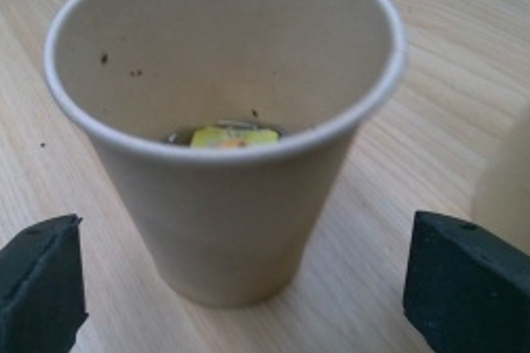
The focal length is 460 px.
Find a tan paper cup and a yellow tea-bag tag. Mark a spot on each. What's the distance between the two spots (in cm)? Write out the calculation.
Tan paper cup: pixel (201, 39), depth ≈ 13.0 cm
Yellow tea-bag tag: pixel (214, 138), depth ≈ 14.6 cm
Difference in the image plane ≈ 2.6 cm
Depth difference = 14.6 − 13.0 = 1.6 cm
Total distance = √(difference in the image plane² + depth difference²) = √(2.6² + 1.6²) = 3.1 cm
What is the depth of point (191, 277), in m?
0.13
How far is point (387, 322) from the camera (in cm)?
14.1
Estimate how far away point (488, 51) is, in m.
0.21
